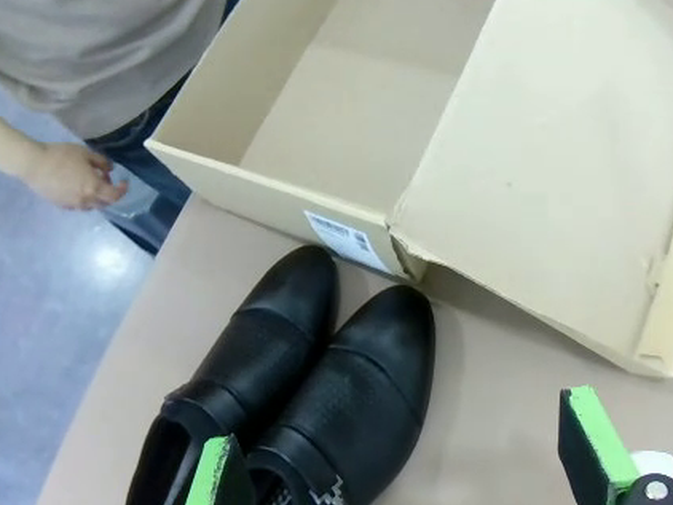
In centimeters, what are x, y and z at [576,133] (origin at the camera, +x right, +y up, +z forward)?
(17.3, 8.9, 38.8)

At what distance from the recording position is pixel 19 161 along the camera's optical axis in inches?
22.28

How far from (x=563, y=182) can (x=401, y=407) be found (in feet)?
0.635

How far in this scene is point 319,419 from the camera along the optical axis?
14.55 inches

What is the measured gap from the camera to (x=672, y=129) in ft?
1.407

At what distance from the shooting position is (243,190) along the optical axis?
42.6cm

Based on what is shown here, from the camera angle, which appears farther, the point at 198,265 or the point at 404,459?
the point at 198,265

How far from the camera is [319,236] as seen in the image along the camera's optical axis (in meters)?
0.432

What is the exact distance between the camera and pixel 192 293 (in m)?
0.508

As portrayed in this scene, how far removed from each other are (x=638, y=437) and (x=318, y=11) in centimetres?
49.0

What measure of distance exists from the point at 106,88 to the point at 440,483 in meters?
0.528

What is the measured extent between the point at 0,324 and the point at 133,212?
0.952 m

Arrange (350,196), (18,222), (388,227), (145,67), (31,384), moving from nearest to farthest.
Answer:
(388,227)
(350,196)
(145,67)
(31,384)
(18,222)

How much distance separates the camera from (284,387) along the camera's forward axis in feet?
1.310

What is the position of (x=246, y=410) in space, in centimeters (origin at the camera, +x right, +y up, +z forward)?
(-6.1, -10.6, 37.5)

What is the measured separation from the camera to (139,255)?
5.484 ft

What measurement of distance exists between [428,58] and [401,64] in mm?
27

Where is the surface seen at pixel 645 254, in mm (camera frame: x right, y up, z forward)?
(237, 2, 402)

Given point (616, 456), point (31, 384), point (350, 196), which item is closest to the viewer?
point (616, 456)

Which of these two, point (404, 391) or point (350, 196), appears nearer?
point (404, 391)

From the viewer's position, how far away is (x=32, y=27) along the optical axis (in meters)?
0.487

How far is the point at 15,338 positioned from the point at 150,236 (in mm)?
837

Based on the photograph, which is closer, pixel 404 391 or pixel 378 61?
pixel 404 391
